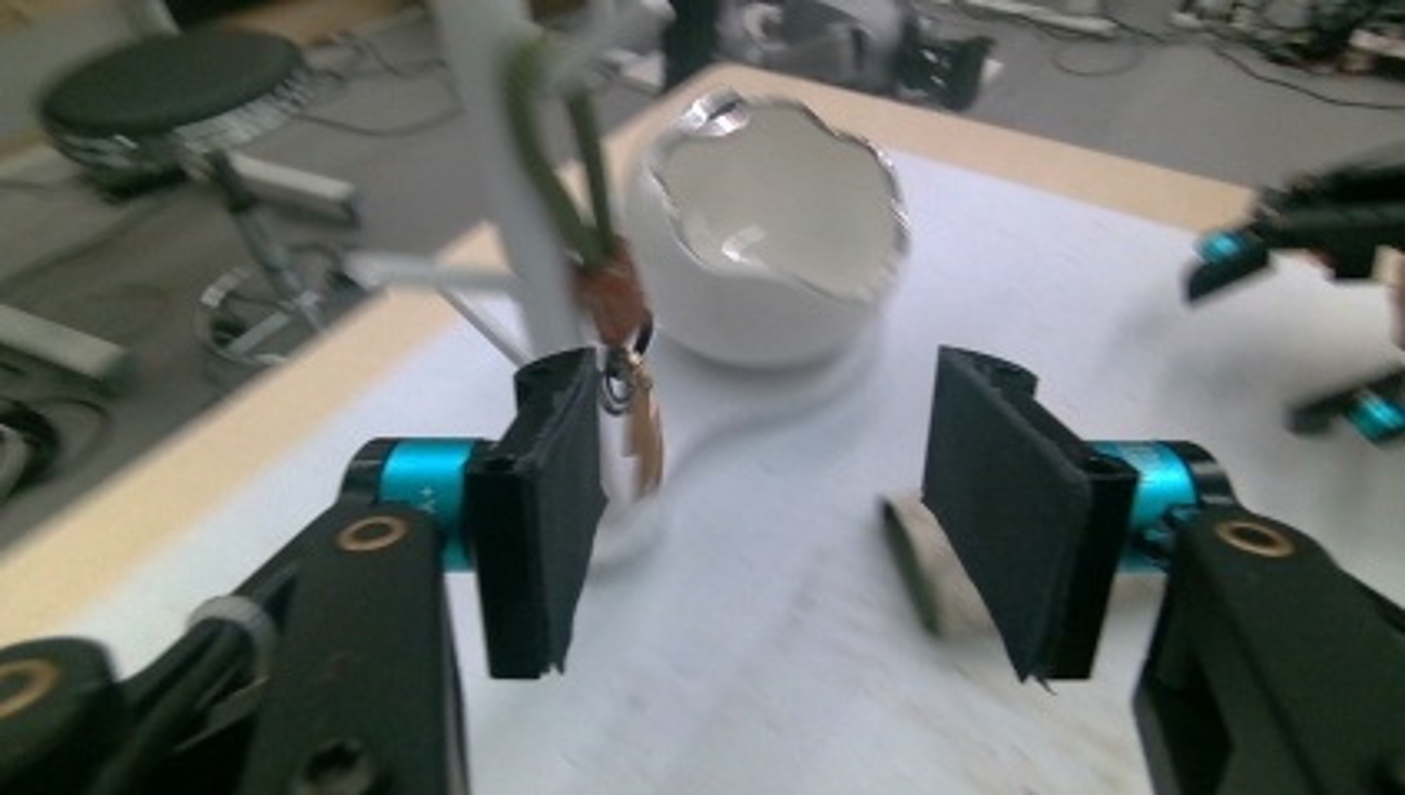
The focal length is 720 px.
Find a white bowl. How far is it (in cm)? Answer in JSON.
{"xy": [763, 203], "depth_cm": 35.4}
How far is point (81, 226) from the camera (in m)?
1.620
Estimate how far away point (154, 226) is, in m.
1.620
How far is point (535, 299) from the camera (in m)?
0.207
